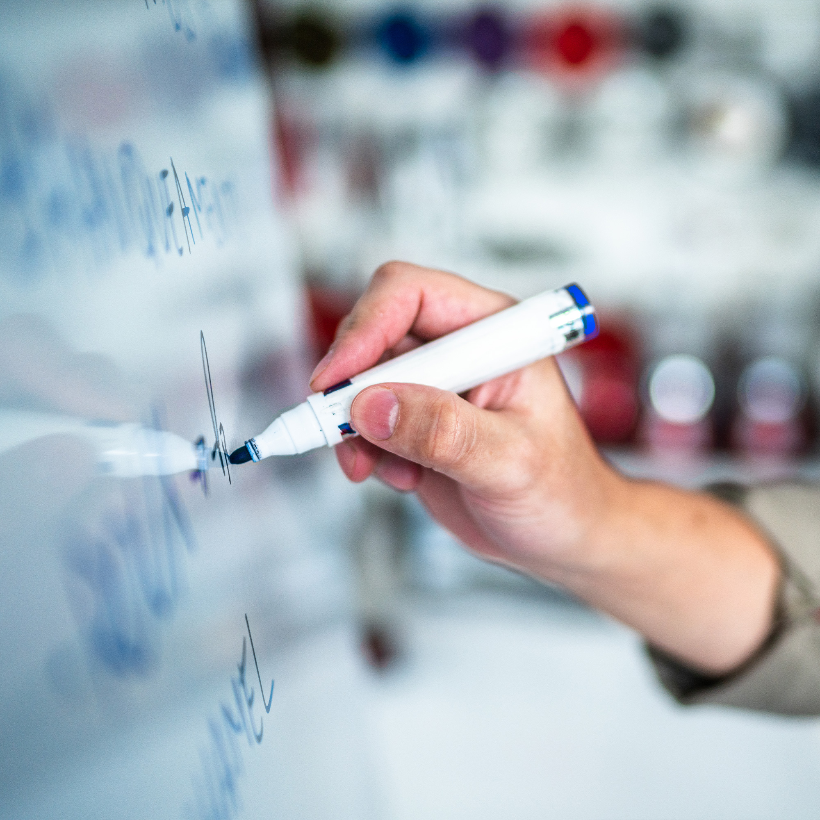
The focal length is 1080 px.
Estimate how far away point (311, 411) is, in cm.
31.2
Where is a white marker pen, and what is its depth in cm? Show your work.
Position in the image: (437, 368)
Edges: (230, 454), (589, 304)
Size in pixels = √((589 − 230)² + (454 − 304)²) = 389 px
Real size ≈ 11.8 cm
Distance = focal length × real size / size in pixels = 1080 × 11.8 / 389 = 32.8 cm
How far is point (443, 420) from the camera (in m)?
0.31
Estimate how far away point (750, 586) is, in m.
0.40
